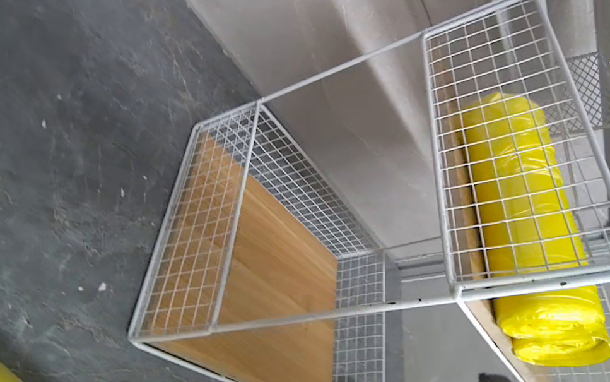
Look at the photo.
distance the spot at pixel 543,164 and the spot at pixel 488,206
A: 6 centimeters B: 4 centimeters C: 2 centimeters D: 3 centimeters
B: 4 centimeters
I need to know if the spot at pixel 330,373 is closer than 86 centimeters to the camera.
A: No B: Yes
B: Yes
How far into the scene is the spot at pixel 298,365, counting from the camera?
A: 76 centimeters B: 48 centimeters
B: 48 centimeters
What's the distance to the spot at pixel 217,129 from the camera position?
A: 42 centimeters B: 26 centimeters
A: 42 centimeters
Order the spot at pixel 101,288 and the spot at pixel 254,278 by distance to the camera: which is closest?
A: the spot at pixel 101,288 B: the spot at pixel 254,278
A: the spot at pixel 101,288
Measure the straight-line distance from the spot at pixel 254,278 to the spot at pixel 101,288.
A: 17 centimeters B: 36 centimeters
A: 17 centimeters
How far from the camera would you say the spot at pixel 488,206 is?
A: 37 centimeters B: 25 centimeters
B: 25 centimeters
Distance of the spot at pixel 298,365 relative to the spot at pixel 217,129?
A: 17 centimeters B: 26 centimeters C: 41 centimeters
B: 26 centimeters
